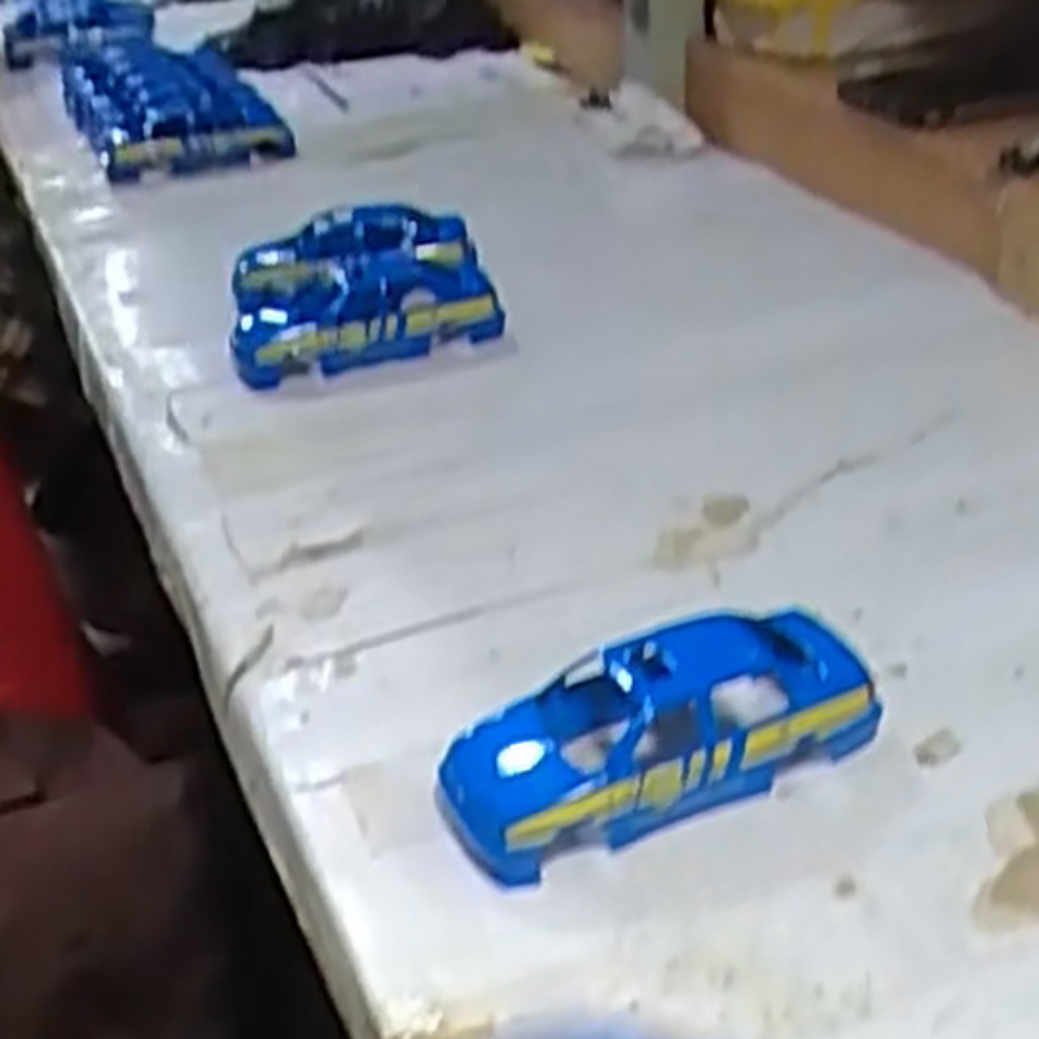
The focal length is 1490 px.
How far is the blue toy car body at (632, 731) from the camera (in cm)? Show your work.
Edge pixels: (443, 815), (854, 652)
Physical span ≈ 12.9 cm
Span in the image = √((854 − 443)² + (815 − 652)²) = 442 px
Depth = focal length × physical span ÷ span in the image = 1490 × 12.9 ÷ 442 = 43.5 cm
